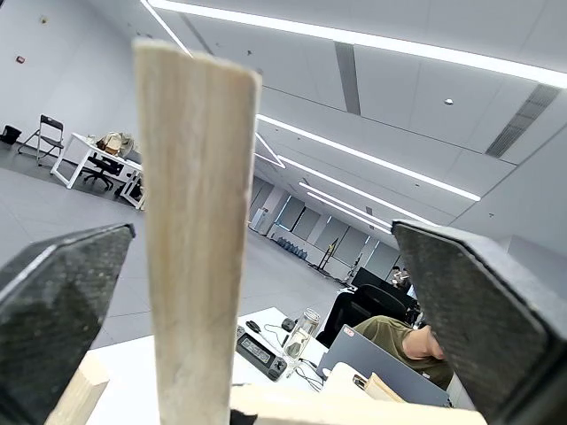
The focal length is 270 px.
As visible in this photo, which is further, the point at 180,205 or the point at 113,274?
the point at 113,274

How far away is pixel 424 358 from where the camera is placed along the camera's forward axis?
112.9cm

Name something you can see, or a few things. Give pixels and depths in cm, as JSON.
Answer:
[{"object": "wooden stick", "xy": [195, 248], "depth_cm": 6.8}]

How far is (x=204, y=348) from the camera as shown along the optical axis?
7.8cm

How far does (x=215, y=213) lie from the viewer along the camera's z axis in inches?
2.64

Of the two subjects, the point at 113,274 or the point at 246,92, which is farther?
the point at 113,274

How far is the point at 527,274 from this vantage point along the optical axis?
61mm

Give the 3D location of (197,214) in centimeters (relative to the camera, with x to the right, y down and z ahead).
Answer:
(-2.0, -0.1, 6.6)

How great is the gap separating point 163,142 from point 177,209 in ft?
0.052

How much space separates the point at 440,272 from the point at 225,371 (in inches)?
2.76

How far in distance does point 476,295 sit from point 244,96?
0.239ft

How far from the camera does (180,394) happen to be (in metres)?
0.084

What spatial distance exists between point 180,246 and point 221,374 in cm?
4.4

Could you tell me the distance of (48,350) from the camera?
66 mm

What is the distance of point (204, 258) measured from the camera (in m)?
0.069

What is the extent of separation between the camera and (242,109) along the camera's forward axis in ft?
0.205

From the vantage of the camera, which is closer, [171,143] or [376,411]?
[171,143]

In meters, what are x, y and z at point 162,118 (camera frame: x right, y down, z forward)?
(-0.026, -0.023, 0.061)
